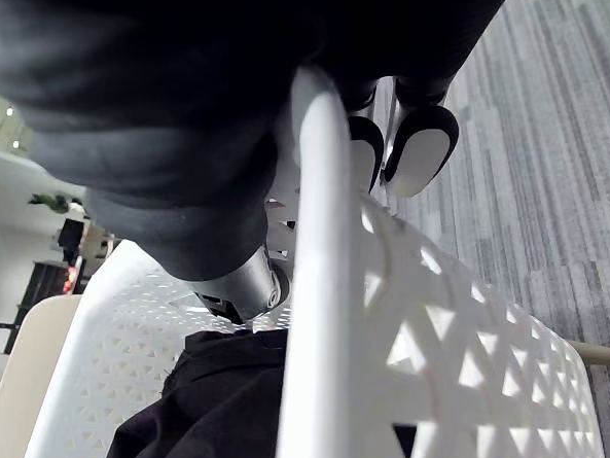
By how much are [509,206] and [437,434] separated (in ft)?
2.495

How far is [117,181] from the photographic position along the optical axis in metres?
0.050

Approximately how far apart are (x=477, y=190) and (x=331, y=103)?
81.7cm

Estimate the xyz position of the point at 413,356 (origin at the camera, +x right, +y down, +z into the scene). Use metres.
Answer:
(0.024, 0.028, 0.068)

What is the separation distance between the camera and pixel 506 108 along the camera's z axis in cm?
75.7

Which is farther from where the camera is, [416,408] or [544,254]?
[544,254]

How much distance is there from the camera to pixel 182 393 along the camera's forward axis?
0.152m

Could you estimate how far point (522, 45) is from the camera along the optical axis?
0.763 metres

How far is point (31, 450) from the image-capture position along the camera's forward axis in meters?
0.174

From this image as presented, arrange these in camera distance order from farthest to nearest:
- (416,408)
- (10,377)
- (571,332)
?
(571,332), (10,377), (416,408)

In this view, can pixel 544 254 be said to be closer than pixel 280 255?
No

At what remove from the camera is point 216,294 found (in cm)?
9.1

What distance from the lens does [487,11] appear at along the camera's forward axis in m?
0.069

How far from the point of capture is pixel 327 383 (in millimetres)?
46

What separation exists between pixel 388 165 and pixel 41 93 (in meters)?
0.111

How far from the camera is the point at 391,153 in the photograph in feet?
0.396

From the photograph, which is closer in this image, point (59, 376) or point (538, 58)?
point (59, 376)

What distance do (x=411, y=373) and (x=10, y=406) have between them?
0.504 meters

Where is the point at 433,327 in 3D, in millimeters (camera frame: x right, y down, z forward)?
(33, 25, 79)

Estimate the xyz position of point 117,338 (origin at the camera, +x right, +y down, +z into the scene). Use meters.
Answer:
(-0.130, 0.076, 0.212)

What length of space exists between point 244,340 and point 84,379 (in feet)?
0.377

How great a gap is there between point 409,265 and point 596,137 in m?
0.760

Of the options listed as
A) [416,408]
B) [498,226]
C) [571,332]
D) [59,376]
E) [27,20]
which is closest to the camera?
[27,20]
